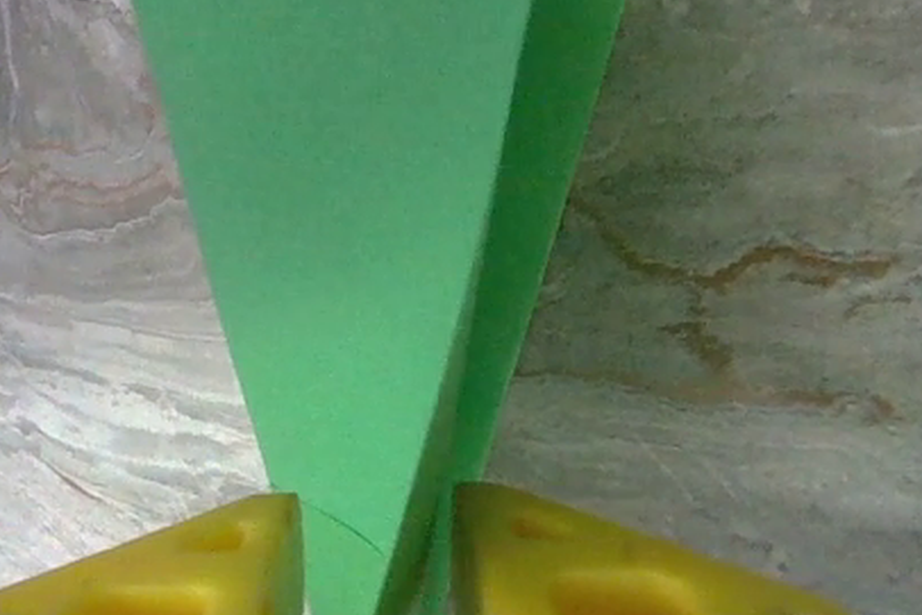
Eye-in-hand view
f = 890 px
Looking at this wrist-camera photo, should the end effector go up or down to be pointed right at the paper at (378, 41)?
up
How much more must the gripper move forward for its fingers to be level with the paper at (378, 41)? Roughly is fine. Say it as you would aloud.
four centimetres
